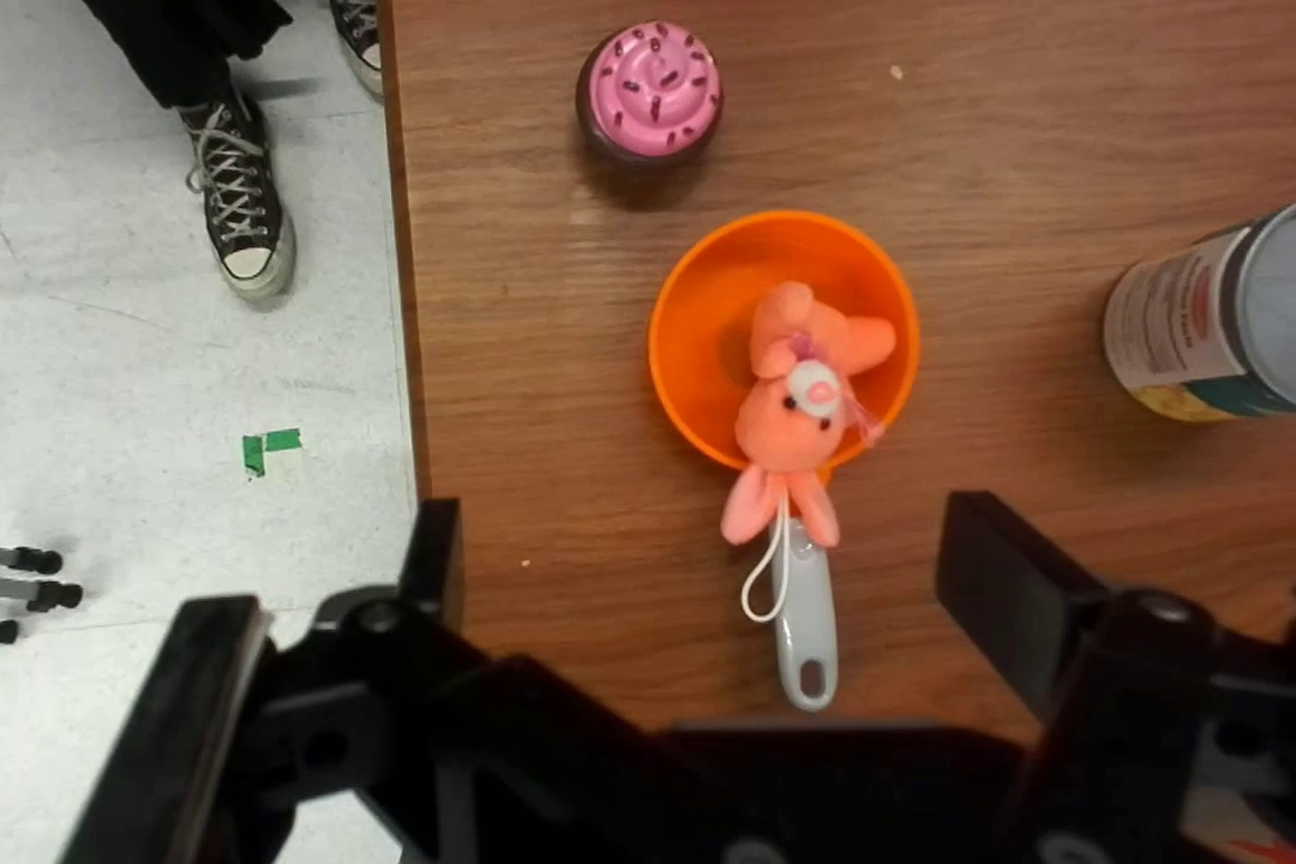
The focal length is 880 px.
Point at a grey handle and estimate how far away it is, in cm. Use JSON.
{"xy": [809, 623], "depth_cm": 29.3}
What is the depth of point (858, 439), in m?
0.305
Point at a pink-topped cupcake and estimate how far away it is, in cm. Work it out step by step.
Location: (655, 89)
Opposite edges: (581, 112), (719, 75)
Size in pixels = sqrt((719 - 581)^2 + (112 - 75)^2) = 143 px
True size ≈ 4.7 cm
Distance from the camera = focal length * true size / size in pixels = 880 * 4.7 / 143 = 28.9 cm
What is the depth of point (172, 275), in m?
1.093
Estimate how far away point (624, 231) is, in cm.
32.8
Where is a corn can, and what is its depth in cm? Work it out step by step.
Location: (1170, 317)
Opposite edges: (1208, 237), (1208, 420)
Size in pixels = 420 - 237 = 183 px
True size ≈ 6.1 cm
Distance from the camera = focal length * true size / size in pixels = 880 * 6.1 / 183 = 29.3 cm
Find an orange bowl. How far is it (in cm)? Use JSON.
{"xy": [703, 337], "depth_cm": 32.0}
